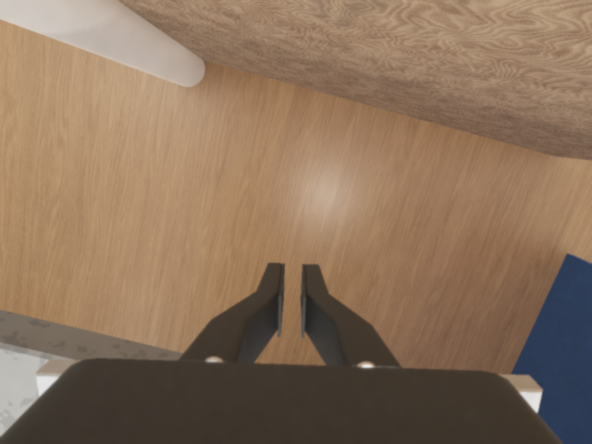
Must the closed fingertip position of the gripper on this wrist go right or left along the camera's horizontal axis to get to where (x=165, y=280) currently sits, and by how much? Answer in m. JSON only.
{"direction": "left", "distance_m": 0.373}

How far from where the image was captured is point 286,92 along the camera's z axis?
3.039 feet

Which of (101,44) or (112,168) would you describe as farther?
(112,168)

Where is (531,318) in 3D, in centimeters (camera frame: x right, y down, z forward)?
(67.8, 27.8, 106.2)

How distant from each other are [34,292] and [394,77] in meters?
1.134

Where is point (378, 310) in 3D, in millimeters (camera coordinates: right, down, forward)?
(239, 255, 1065)

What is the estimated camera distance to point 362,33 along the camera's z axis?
1.150 ft

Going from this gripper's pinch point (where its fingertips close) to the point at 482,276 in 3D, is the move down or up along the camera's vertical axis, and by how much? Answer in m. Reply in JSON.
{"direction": "down", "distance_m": 0.125}

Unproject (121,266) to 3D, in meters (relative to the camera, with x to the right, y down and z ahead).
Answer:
(-0.495, 0.127, 1.048)

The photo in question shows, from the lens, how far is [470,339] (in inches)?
42.60

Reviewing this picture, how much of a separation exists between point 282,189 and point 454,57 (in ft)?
2.188

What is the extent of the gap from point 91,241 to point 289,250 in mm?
554

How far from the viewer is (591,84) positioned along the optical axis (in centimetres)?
32.0

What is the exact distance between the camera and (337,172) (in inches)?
38.26

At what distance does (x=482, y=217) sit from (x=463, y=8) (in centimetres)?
86.0

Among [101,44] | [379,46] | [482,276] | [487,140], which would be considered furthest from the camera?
[482,276]

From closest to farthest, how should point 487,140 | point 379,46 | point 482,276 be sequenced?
point 379,46
point 487,140
point 482,276

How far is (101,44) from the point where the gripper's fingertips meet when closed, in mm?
493

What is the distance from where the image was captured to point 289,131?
0.949 metres

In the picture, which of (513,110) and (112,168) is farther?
(112,168)

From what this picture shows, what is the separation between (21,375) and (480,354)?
46.28 inches

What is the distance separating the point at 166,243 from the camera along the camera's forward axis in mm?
1029

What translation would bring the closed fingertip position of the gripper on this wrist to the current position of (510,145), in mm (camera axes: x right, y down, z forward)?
(551, -222, 781)

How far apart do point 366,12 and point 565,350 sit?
40.45 inches

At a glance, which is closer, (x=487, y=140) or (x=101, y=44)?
(x=101, y=44)

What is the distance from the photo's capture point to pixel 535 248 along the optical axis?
1011 mm

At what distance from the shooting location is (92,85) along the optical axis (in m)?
0.931
